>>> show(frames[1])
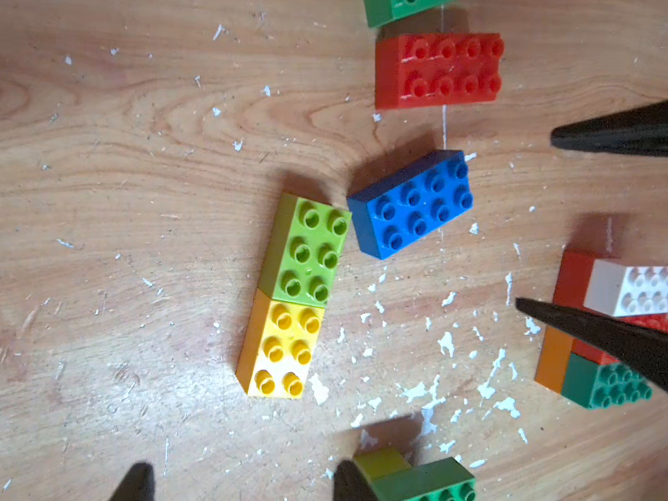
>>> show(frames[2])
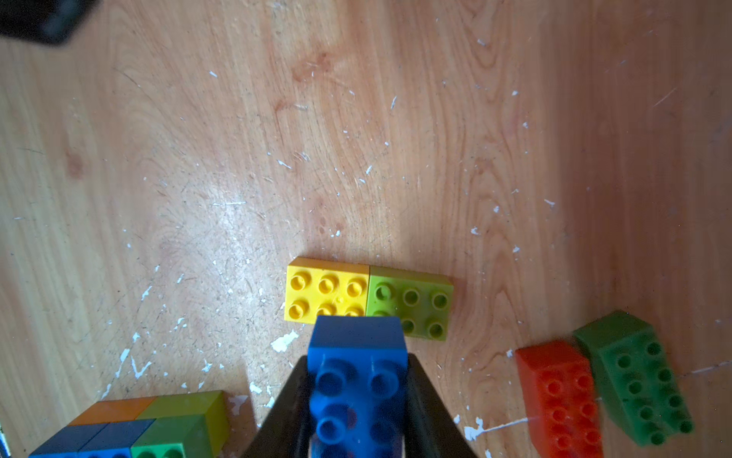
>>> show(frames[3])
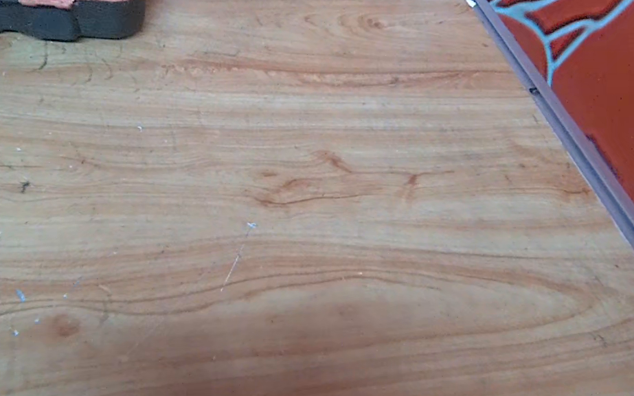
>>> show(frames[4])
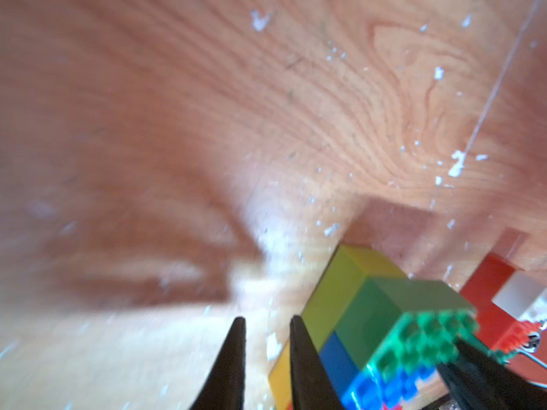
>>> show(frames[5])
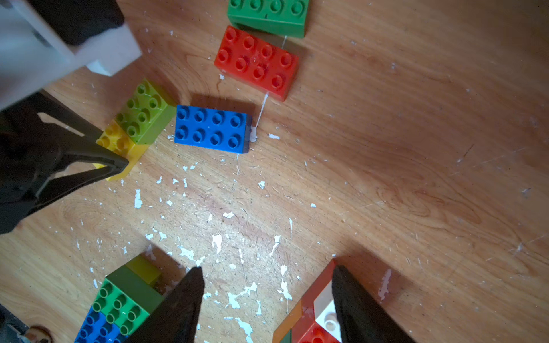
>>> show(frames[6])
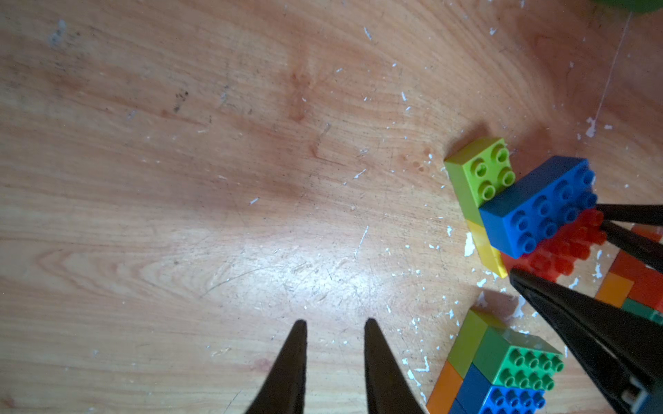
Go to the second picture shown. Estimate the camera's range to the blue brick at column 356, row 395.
0.074 m
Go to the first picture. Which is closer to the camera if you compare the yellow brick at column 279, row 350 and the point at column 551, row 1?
The yellow brick at column 279, row 350
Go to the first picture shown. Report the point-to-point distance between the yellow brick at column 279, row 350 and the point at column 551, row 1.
0.248 m
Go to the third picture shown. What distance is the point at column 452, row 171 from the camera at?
0.257 m
